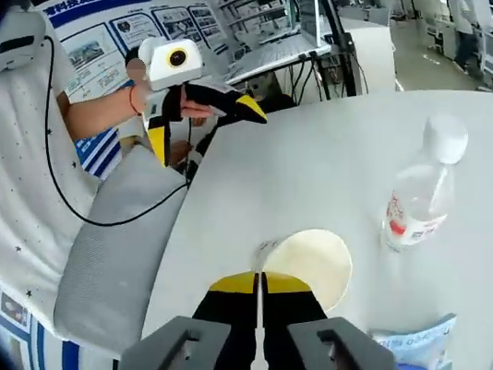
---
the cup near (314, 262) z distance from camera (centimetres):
12.1
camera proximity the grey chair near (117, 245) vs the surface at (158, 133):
surface at (158, 133)
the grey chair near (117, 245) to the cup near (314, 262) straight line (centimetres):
34.8
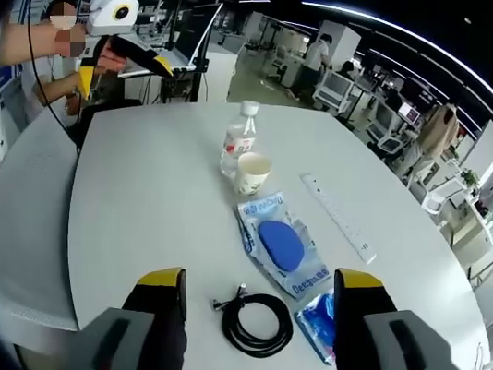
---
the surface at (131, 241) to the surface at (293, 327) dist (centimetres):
30.1
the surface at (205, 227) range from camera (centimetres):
34.5
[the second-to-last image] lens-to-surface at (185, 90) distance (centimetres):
24.9
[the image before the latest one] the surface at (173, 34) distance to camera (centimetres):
179.5
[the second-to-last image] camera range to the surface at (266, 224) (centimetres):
29.1
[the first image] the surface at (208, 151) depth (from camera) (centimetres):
51.4
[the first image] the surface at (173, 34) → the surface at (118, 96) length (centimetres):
242.3
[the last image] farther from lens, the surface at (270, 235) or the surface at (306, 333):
surface at (270, 235)
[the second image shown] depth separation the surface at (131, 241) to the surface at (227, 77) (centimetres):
163.7
